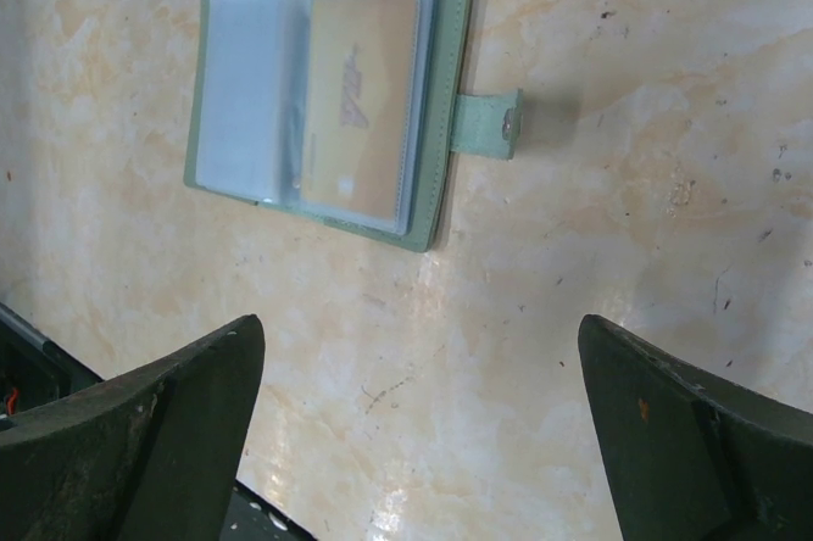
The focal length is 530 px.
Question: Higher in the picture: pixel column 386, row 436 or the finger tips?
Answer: In the picture, the finger tips appear higher than pixel column 386, row 436.

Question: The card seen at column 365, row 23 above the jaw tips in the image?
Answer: Yes.

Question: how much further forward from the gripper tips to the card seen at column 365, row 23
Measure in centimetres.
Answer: Roughly 12 centimetres.

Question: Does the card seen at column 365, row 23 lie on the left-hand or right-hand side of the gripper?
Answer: I'm going with left.

